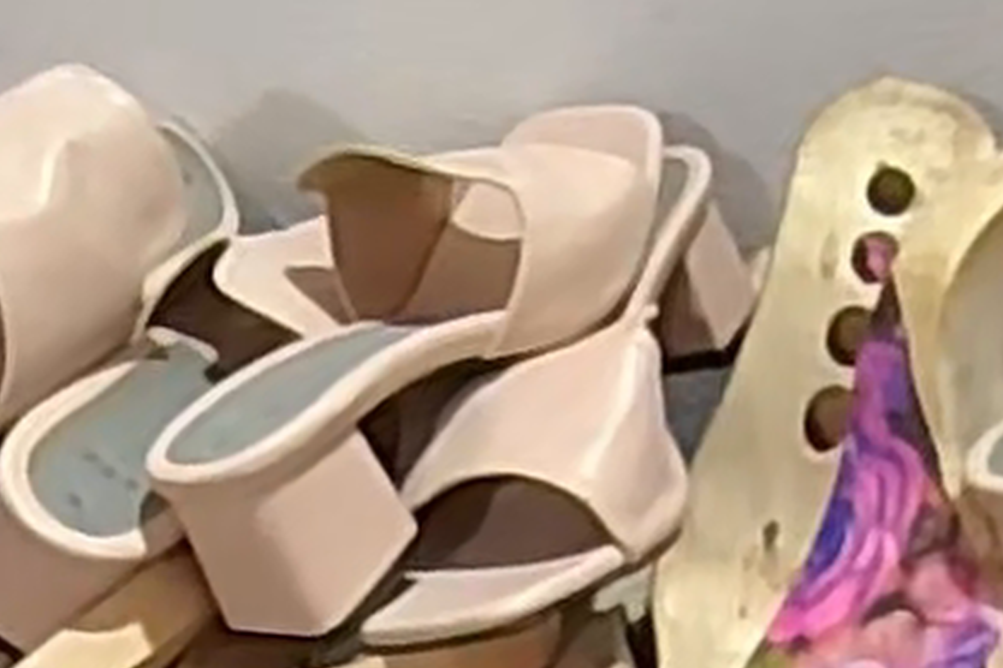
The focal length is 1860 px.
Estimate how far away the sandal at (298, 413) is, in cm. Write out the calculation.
Endpoints: (649, 112), (222, 614)
Physical span ≈ 20.2 cm
Span in the image = √((649 − 222)² + (614 − 112)²) = 659 px
Depth = focal length × physical span / span in the image = 1860 × 20.2 / 659 = 57.0 cm
